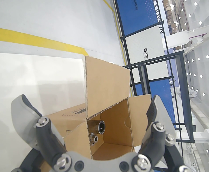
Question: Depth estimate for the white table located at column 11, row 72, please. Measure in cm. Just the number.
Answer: 23.7

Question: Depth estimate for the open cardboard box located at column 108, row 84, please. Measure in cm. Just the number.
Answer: 26.8

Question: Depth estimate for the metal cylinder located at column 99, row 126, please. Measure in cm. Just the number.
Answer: 39.1

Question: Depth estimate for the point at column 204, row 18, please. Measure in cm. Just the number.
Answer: 359.2

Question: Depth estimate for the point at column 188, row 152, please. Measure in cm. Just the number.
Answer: 408.7

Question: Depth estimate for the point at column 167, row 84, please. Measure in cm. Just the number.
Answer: 274.8

